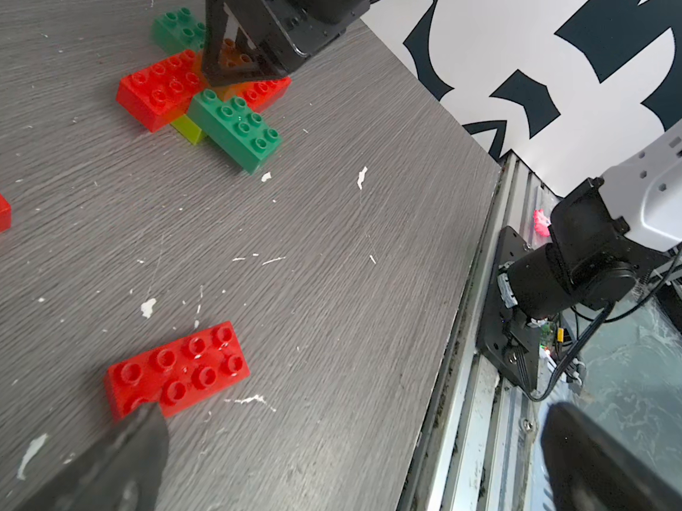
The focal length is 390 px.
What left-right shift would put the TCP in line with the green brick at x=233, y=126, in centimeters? Best guess: 8.4 centimeters left.
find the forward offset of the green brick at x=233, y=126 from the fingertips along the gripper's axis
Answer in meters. Roughly 0.224 meters.
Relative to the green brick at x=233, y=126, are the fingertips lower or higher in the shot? In the shot, the fingertips appear lower than the green brick at x=233, y=126.
